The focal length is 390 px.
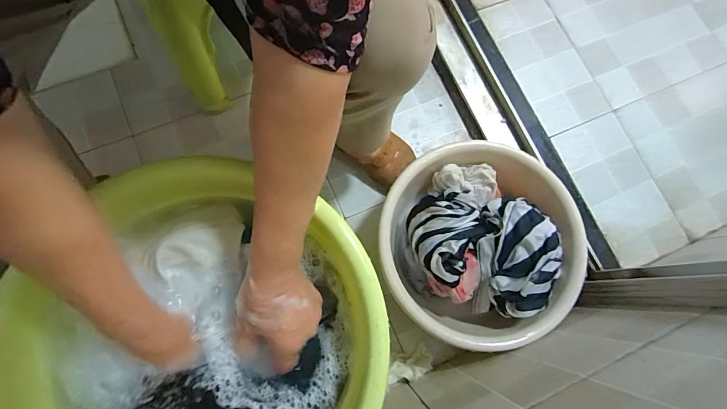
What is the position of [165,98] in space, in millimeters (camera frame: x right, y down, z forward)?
(-373, -201, 738)

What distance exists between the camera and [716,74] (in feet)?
2.624

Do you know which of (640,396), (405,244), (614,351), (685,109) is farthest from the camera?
(685,109)

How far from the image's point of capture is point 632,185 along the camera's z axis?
2.414 ft

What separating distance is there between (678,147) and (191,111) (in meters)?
0.924

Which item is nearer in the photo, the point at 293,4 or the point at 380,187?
the point at 293,4

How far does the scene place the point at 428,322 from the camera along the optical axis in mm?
573

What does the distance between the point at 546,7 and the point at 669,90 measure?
297 mm

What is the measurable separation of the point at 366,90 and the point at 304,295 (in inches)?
8.30

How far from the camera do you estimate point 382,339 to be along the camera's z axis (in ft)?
1.198

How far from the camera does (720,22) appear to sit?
0.830 meters

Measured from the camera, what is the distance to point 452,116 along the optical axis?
2.522ft

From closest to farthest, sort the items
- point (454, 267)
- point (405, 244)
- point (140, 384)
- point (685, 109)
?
1. point (140, 384)
2. point (454, 267)
3. point (405, 244)
4. point (685, 109)

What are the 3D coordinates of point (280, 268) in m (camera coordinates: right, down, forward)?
(-0.076, 0.059, 0.361)

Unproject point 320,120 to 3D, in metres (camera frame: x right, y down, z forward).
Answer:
(-0.032, -0.062, 0.288)

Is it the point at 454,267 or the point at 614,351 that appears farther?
the point at 454,267

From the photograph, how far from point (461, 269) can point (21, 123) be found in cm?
51.9

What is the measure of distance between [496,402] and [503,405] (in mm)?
17

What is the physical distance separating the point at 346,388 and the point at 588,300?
422 mm

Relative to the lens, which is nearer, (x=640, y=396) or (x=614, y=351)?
(x=640, y=396)

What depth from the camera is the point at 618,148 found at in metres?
0.746

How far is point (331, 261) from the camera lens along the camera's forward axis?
44.1 cm

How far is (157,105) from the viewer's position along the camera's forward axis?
2.423 ft
